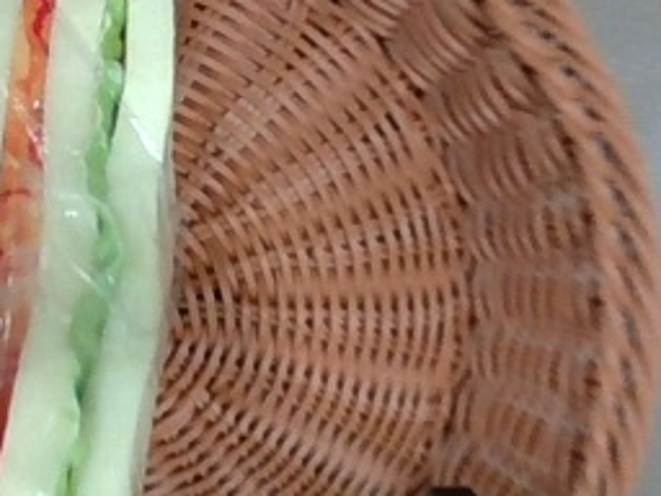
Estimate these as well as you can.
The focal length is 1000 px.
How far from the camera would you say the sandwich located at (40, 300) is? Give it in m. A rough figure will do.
0.19
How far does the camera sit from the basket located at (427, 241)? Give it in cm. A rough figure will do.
29
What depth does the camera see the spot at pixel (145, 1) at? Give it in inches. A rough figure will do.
9
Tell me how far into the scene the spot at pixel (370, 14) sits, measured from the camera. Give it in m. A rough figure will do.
0.26
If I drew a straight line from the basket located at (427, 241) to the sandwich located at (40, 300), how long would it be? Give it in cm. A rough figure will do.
13
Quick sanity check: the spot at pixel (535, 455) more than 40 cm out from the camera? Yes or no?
no
